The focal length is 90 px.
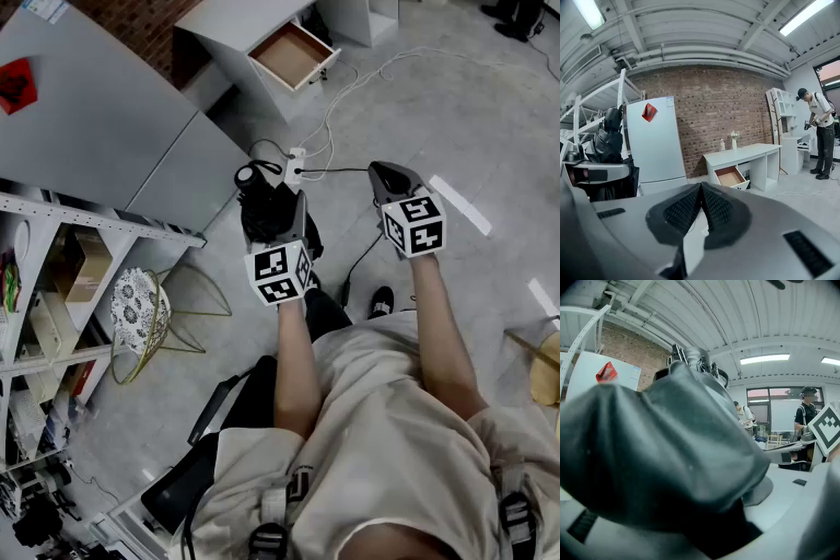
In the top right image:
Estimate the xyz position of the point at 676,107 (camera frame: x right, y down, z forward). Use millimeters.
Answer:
(-392, -543, 1367)

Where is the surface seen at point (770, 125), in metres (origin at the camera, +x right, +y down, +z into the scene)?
(1.701, -0.345, 1.706)

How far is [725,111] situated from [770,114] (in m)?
1.24

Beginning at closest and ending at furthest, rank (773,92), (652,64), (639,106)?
(639,106) → (652,64) → (773,92)

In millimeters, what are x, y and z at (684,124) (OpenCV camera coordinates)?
(-255, -254, 1398)

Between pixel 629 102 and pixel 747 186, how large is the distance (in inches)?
98.27

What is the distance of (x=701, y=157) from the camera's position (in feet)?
4.77

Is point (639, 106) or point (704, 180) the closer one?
point (639, 106)

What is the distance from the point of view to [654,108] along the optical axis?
0.75 m

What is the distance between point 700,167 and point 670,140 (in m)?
0.86

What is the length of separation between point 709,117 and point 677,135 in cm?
82.9

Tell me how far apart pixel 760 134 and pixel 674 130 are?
5.840 feet

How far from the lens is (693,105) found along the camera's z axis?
141.0cm

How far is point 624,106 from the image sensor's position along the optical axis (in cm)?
104.2

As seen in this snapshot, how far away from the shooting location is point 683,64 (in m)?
1.35

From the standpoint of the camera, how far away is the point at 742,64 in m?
1.40

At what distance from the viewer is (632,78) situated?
3.938 feet

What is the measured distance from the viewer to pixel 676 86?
1350 mm

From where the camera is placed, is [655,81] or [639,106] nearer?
[639,106]

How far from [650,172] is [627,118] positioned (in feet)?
1.92

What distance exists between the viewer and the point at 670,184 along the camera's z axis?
798 mm

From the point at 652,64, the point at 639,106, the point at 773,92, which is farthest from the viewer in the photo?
the point at 773,92

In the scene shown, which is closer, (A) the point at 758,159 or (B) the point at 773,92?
(A) the point at 758,159
